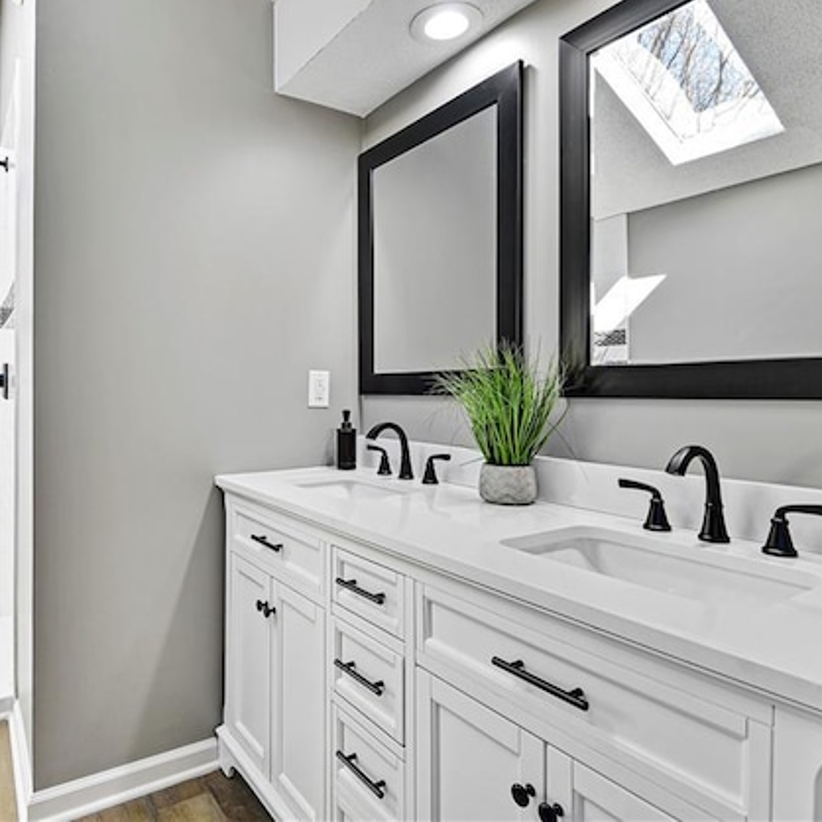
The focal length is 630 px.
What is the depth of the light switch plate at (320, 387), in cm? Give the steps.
Endpoints: (319, 370), (318, 408)
True span ≈ 13.2 cm
Apparent span = √((319 − 318)² + (408 − 370)²) = 38 px
Distance = focal length × true span / apparent span = 630 × 13.2 / 38 = 218.8 cm
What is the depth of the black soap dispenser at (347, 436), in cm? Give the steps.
Endpoints: (347, 409), (346, 470)
True span ≈ 20.2 cm
Apparent span = √((347 − 346)² + (470 − 409)²) = 61 px
Distance = focal length × true span / apparent span = 630 × 20.2 / 61 = 208.6 cm
